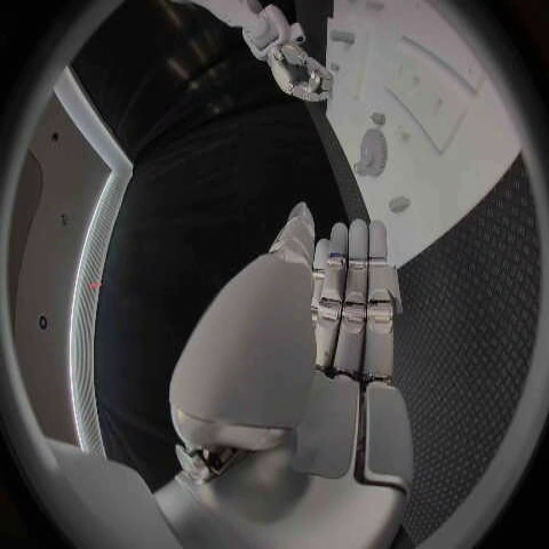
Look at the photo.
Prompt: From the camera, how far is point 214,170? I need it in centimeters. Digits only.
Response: 91.4

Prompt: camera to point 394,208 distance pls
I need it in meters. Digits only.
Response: 0.176

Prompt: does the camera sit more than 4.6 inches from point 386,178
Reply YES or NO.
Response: YES.

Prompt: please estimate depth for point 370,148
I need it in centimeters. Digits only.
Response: 20.1

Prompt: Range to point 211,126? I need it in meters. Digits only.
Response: 1.053

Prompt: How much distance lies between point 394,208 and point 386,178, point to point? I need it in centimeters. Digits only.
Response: 4.5

